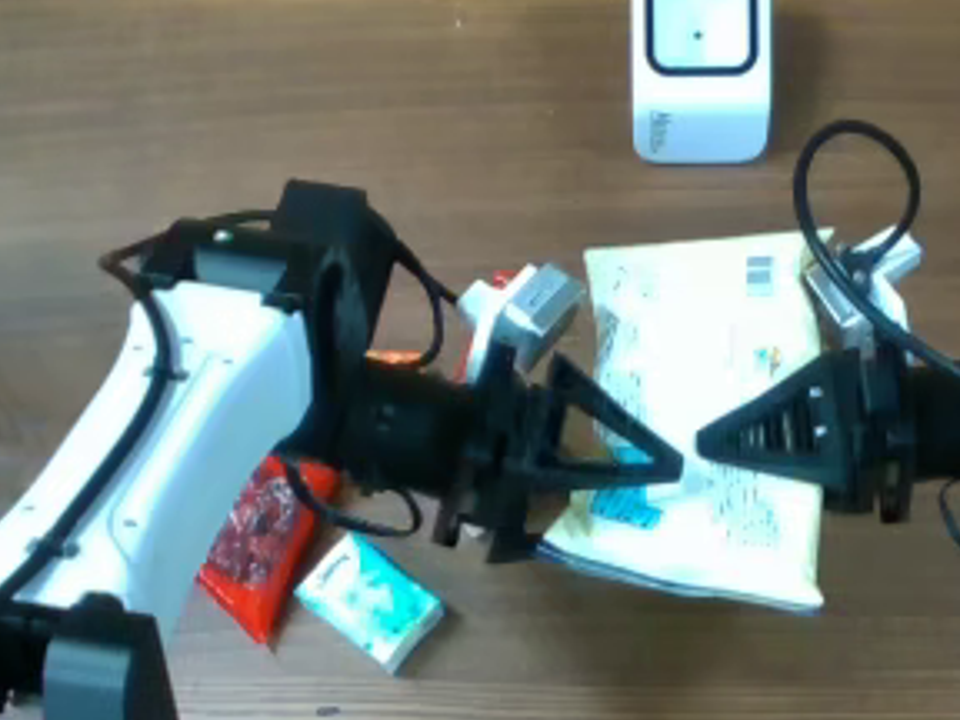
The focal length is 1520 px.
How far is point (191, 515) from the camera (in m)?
0.533
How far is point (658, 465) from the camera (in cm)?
69.8
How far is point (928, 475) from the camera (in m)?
0.728
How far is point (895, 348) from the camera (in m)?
0.700
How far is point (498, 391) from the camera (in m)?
0.704
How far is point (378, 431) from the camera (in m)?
0.684
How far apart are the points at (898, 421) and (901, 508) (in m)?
0.078
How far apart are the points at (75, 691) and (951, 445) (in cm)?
42.2
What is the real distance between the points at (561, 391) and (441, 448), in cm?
6.0
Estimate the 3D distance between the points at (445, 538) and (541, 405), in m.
0.101
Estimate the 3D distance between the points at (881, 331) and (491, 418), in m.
0.185
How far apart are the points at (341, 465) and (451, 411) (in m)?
0.060
